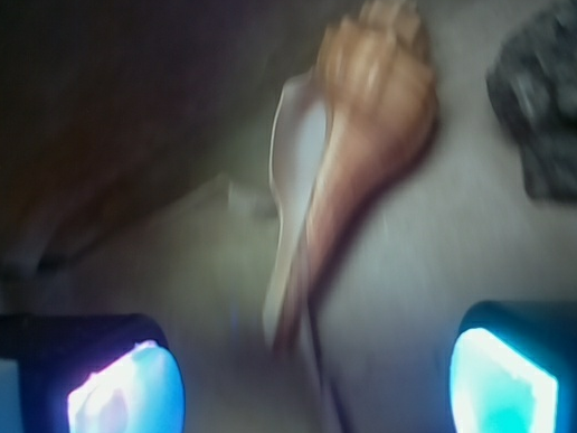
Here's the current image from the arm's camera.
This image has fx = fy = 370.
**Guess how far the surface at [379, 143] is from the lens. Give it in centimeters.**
Estimated at 7.6cm.

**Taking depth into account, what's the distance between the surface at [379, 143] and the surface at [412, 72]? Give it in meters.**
Straight line: 0.015m.

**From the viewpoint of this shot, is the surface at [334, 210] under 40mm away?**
no

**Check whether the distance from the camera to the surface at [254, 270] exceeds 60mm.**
yes

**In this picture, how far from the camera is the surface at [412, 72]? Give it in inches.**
It's 2.8in away.

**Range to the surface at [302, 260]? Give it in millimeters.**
It's 86mm away.

